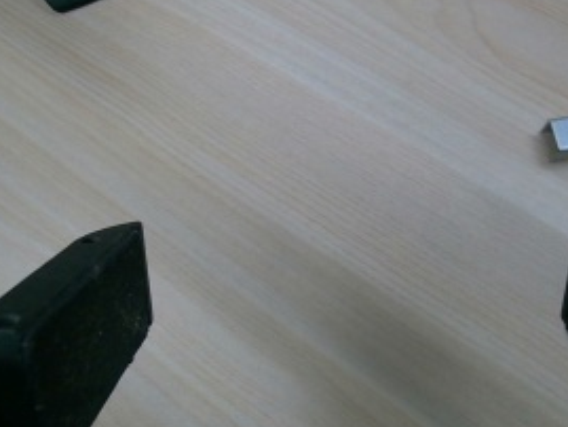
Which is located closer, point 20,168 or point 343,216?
point 343,216

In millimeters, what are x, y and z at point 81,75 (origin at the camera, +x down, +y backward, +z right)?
(-61, -208, -89)

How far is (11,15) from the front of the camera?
0.226m

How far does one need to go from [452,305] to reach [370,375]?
37 millimetres

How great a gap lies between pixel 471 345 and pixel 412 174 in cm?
6.3

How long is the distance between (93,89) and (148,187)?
2.16 inches

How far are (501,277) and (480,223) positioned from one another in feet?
0.067

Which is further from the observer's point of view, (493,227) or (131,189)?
(131,189)

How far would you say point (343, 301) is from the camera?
160mm

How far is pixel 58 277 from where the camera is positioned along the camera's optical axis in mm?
73

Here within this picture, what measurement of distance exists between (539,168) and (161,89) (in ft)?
0.504

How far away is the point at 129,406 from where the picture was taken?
164 mm

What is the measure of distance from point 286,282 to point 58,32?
159 mm

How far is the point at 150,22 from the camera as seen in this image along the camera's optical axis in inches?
8.26

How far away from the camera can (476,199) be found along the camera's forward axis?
0.530 ft

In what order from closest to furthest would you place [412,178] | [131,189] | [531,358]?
1. [531,358]
2. [412,178]
3. [131,189]

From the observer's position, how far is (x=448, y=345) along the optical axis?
15.0 cm

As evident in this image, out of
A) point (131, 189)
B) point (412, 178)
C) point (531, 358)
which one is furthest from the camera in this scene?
point (131, 189)

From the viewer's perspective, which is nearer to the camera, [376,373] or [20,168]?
[376,373]

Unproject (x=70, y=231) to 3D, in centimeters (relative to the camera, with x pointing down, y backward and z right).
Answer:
(0.7, -18.8, -8.4)

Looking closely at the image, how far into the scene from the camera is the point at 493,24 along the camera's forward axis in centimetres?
17.9

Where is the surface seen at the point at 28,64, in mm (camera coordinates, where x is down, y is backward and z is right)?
(-68, -216, -115)

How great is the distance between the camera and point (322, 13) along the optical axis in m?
0.195
